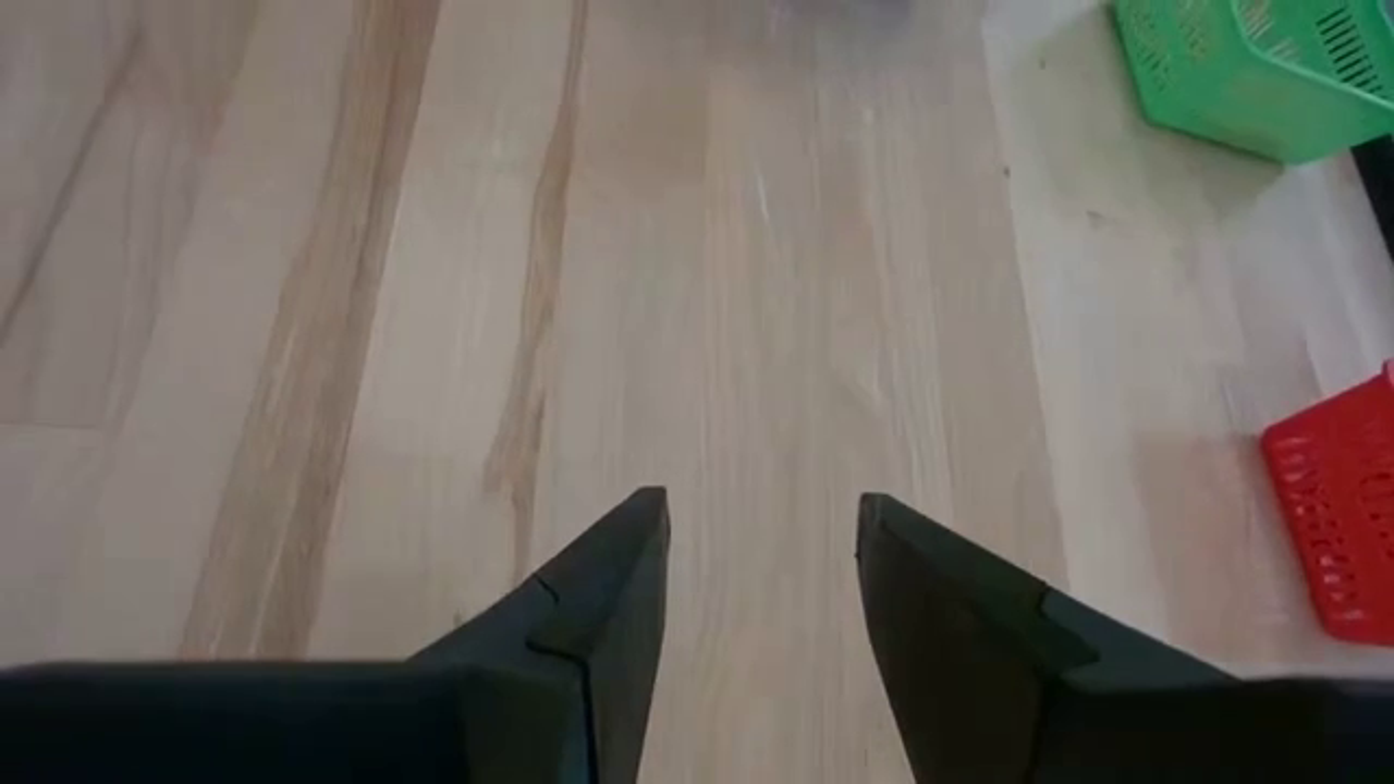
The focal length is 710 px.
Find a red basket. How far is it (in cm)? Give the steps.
Position in the image: (1329, 447)
Edges: (1327, 401), (1327, 630)
Apparent span = 630 − 401 = 229 px
Actual span ≈ 9.3 cm
Distance from the camera = focal length × actual span / apparent span = 710 × 9.3 / 229 = 28.8 cm
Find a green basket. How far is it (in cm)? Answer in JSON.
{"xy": [1260, 72], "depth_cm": 32.2}
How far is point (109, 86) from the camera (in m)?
0.18
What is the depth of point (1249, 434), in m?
0.31
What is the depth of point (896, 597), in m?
0.09
